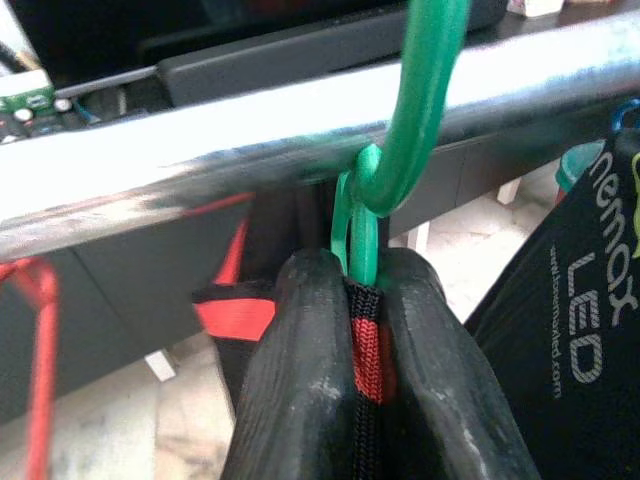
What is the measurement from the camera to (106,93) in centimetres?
65.6

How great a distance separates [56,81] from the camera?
60.9 cm

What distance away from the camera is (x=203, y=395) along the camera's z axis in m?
0.867

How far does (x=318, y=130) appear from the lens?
0.099m

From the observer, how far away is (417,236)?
1077mm

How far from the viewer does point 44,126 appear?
62.2cm

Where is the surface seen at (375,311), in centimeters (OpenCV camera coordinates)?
(1.0, 1.5, 7.8)

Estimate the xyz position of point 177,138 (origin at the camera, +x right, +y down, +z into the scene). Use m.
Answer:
(-0.035, -0.023, 0.097)

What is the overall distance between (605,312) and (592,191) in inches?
3.52

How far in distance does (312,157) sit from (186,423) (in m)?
0.877

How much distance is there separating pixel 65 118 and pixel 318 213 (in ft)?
2.206

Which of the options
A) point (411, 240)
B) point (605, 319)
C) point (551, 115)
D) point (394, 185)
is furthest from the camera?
point (411, 240)

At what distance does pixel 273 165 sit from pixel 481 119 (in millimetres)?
61

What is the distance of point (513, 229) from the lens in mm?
1173

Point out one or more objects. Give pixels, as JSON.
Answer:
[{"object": "green hanger", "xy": [415, 109]}]

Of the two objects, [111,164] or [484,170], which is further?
[484,170]

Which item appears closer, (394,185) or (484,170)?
(394,185)

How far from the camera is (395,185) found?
0.065 meters
